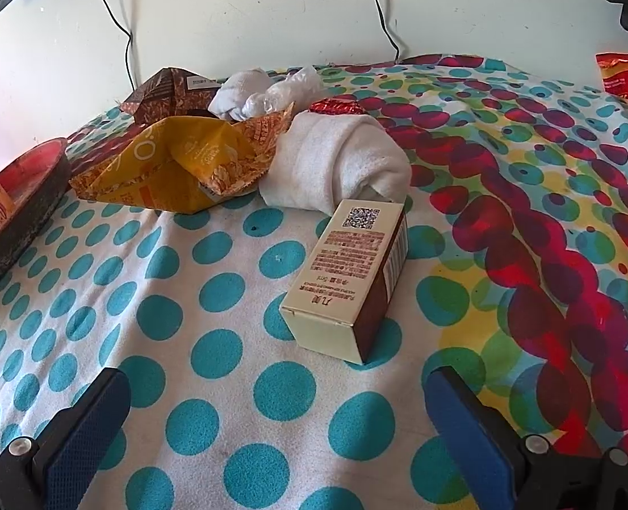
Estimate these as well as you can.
Which has the larger depth value, the spot at pixel 381,383 or the rolled white towel at pixel 334,163?
=> The rolled white towel at pixel 334,163
What's the camera's distance to the spot at pixel 261,203? A rough figure will do.
=> ~21 cm
Say which is nearer to the lens: the spot at pixel 217,314 or the spot at pixel 370,328.
=> The spot at pixel 370,328
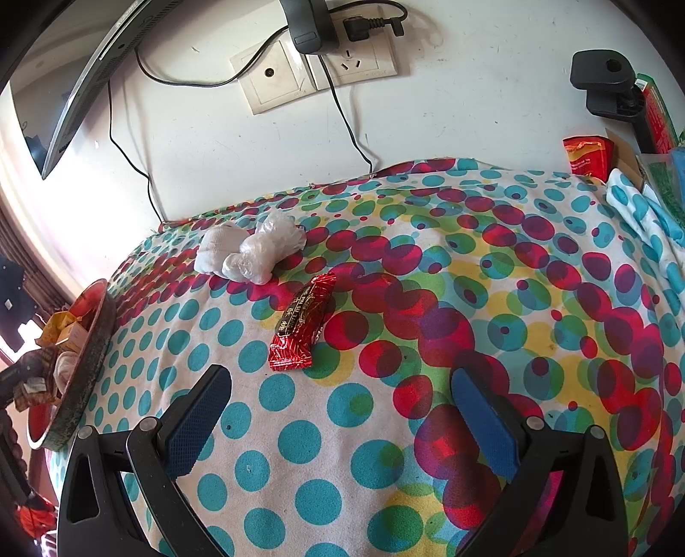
Which has the larger depth value, the red candy bar at pixel 302,327 or the spot at pixel 450,223?
=> The spot at pixel 450,223
What's the camera's distance to the spot at pixel 328,278? A rough figure will do.
=> ~17 cm
Say which is nearer to the lens: the spot at pixel 510,414 or the polka-dot cloth at pixel 428,342.
=> The spot at pixel 510,414
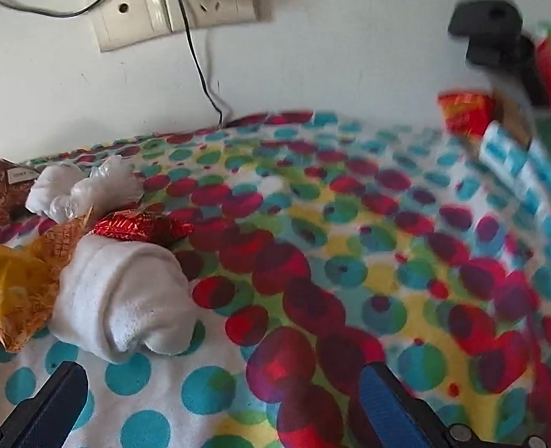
Which has the larger depth value, the red foil wrapper at pixel 140,226 or the spot at pixel 39,151?
=> The spot at pixel 39,151
What's the camera's distance to the spot at pixel 428,328? A rough figure will do.
=> ~14 cm
Say which is nearer to the lens: the spot at pixel 386,214 or the spot at pixel 466,352.
=> The spot at pixel 466,352
